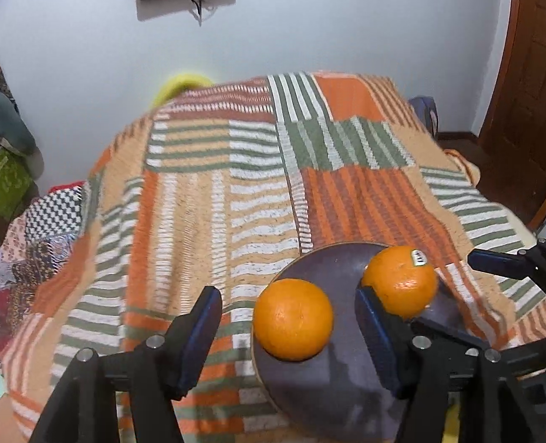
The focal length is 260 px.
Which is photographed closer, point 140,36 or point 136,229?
point 136,229

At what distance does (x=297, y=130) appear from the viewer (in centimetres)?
40.1

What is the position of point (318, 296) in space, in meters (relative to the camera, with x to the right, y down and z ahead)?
(0.034, 0.057, 0.188)

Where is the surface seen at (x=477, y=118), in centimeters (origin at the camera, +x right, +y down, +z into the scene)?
(166.3, -86.8, 151.6)

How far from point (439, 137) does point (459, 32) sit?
2.788ft

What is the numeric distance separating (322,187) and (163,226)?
199mm

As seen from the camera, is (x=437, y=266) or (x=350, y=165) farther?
(x=350, y=165)

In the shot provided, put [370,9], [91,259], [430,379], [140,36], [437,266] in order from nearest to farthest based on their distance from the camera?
[430,379] < [437,266] < [91,259] < [140,36] < [370,9]

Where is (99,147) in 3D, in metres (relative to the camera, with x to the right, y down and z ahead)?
(-0.875, -0.370, 1.050)

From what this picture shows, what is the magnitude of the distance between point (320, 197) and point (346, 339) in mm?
174

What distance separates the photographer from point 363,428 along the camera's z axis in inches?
5.58

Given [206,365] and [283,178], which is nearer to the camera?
[206,365]

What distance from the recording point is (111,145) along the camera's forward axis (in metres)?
0.406

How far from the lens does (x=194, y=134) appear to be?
14.11 inches

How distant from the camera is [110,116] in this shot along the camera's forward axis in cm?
97.5

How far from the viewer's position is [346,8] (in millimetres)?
880

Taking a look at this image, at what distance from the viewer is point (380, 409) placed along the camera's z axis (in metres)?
0.155

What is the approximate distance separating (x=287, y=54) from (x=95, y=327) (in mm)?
1218

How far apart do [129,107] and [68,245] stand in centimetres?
76.7

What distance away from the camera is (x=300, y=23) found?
912mm

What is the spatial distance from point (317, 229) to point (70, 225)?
62.6 cm

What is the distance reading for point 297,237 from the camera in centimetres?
27.6

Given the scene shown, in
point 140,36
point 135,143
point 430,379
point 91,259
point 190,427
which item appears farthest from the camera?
point 140,36
